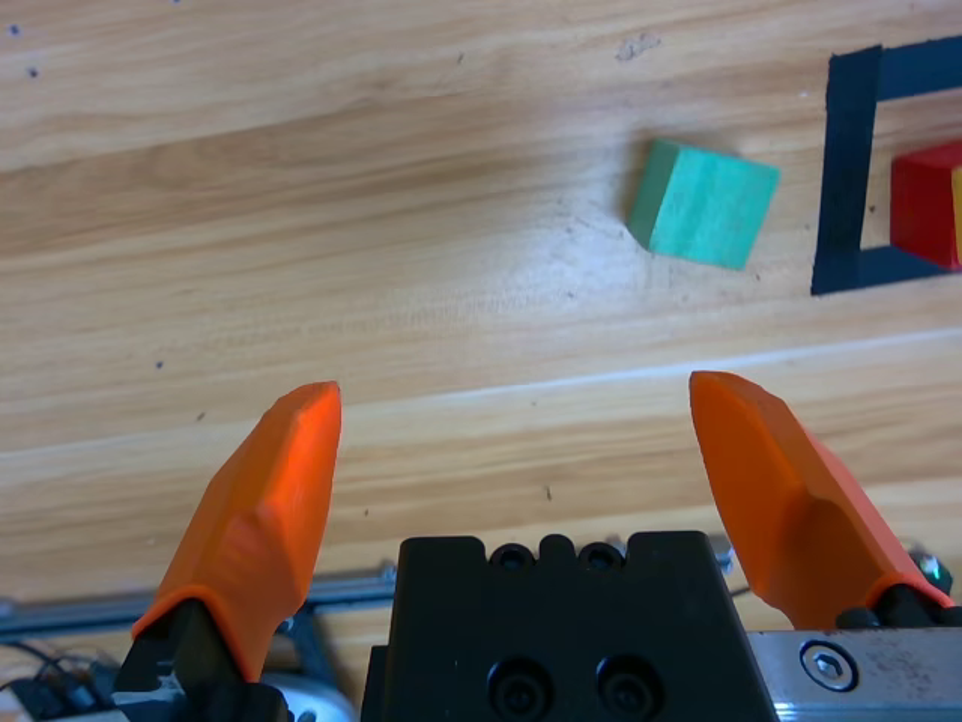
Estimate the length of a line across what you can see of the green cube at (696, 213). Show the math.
Real size ≈ 4.0 cm
Edges: (685, 259), (712, 151)
Size in the image = √((712 - 685)² + (259 - 151)²) = 111 px
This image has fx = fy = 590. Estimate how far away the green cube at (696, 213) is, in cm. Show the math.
Distance = focal length × real size / size in the image = 590 × 4.0 / 111 = 21.3 cm
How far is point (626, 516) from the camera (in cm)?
33.8
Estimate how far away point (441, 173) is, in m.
0.260
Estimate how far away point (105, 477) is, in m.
0.334
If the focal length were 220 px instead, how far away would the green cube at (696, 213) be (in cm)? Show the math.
Distance = focal length × real size / size in the image = 220 × 4.0 / 111 = 7.9 cm
